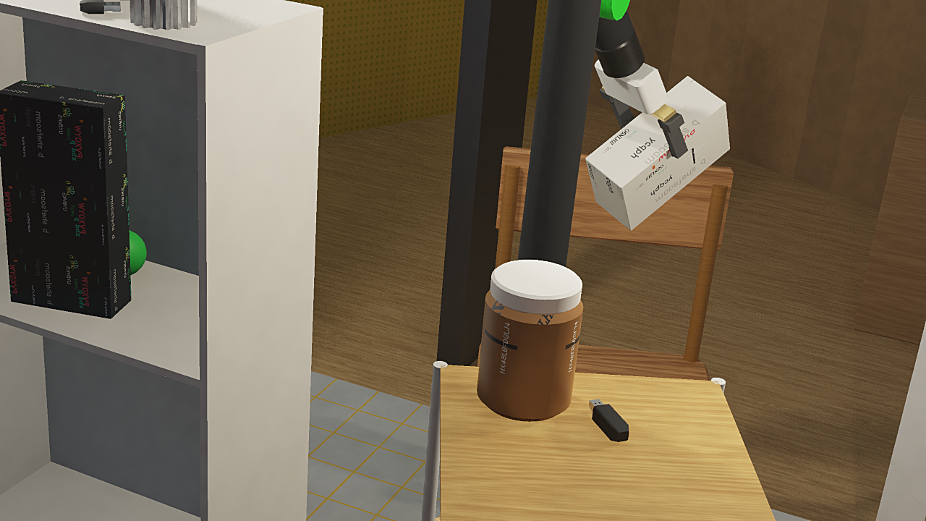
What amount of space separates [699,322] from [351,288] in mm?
1505

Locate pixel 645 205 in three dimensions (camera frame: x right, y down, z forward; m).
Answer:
(0.222, -0.067, 1.543)

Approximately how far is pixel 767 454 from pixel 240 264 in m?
2.282

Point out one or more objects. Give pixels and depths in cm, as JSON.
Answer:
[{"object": "plug", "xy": [98, 6], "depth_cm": 93.3}, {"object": "jar", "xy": [529, 340], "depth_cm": 89.7}]

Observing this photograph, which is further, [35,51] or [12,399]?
[12,399]

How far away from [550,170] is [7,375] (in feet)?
1.865

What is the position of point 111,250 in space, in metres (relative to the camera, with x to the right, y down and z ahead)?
(-0.291, -0.009, 1.049)

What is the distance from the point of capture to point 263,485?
111.3cm

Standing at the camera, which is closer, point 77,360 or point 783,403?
point 77,360

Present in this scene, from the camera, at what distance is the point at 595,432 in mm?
924

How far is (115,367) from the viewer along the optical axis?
1.249m

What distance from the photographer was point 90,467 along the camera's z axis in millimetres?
1315

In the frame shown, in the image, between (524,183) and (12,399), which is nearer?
(12,399)

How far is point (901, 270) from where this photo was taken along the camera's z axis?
3.586 meters

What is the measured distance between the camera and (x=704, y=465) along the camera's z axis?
0.894 metres

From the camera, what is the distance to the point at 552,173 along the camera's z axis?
1.226 m

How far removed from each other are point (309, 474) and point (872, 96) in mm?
3700

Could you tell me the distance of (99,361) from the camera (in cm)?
125.6
